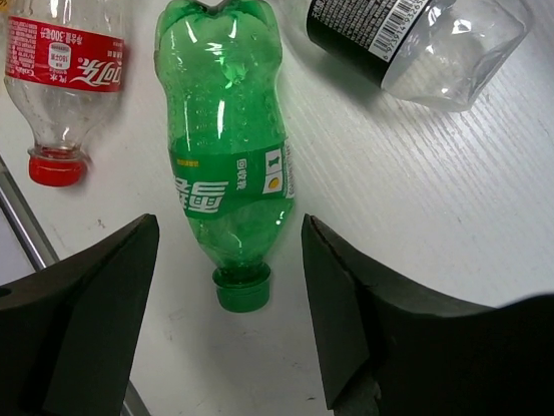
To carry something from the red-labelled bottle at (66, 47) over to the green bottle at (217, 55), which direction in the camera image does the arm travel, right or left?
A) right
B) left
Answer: A) right
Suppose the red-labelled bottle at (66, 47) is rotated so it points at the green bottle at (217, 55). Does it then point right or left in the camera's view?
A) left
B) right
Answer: B) right
